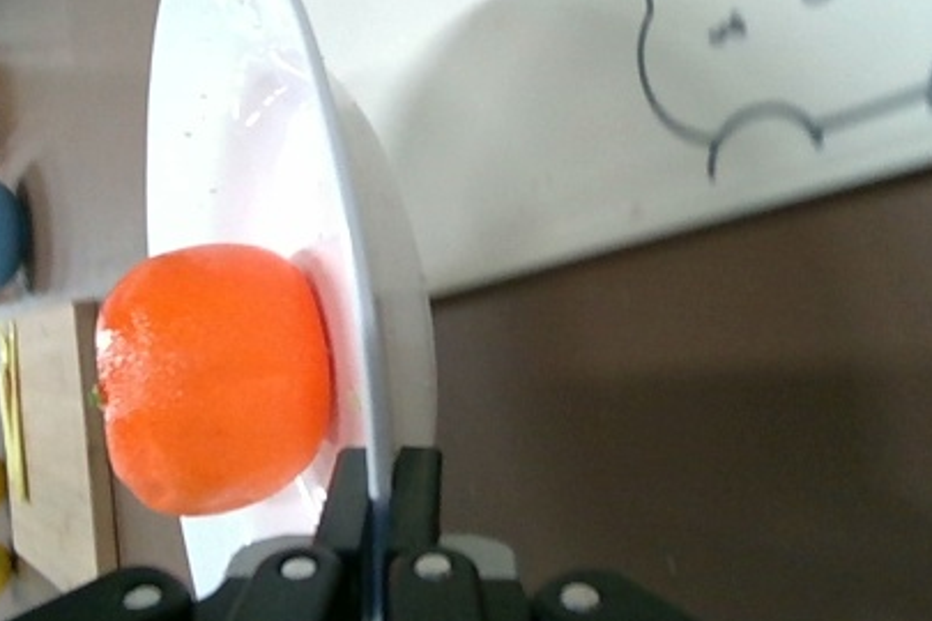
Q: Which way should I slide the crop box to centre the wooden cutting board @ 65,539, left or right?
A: Left.
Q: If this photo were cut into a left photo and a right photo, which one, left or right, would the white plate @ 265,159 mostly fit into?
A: Left.
